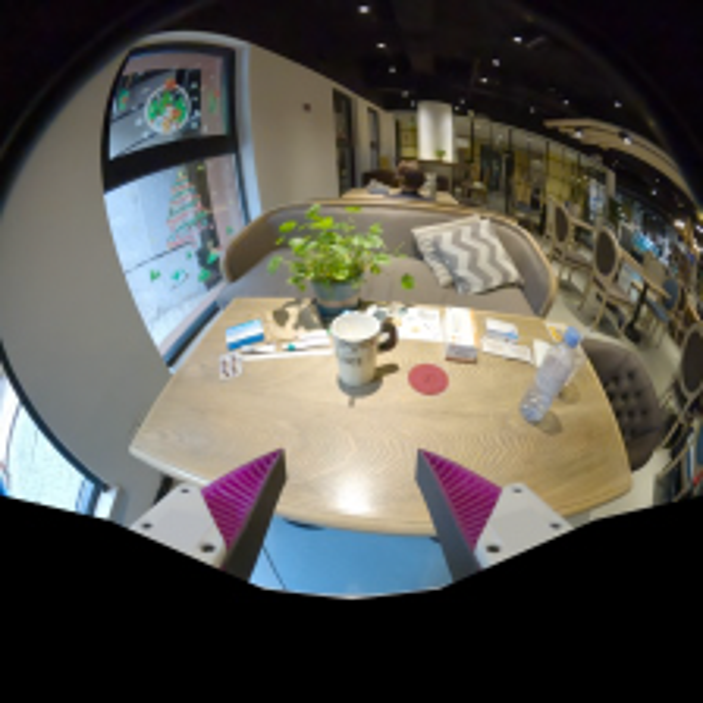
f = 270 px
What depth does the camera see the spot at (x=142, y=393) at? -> roughly 88 centimetres
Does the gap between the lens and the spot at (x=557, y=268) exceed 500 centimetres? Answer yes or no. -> no
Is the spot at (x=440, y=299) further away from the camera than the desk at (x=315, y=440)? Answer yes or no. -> yes
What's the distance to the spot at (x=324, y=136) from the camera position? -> roughly 249 centimetres
